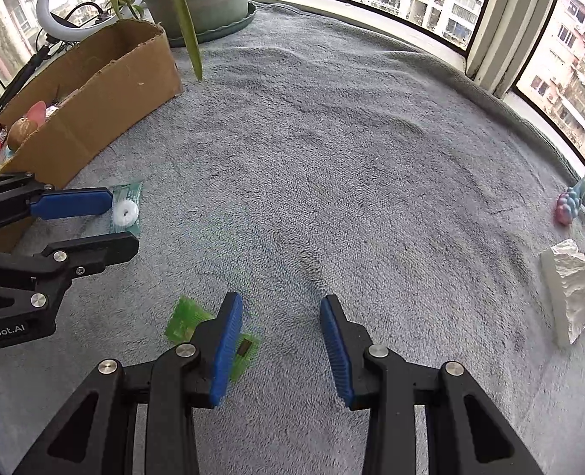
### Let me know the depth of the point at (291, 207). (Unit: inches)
5.9 in.

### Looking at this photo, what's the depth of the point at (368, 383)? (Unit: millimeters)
69 mm.

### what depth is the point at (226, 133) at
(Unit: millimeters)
171 mm.

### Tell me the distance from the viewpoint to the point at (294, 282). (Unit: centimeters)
13.3 cm.

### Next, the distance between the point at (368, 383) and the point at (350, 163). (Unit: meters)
0.132 m.

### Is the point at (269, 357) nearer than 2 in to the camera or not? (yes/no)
No.

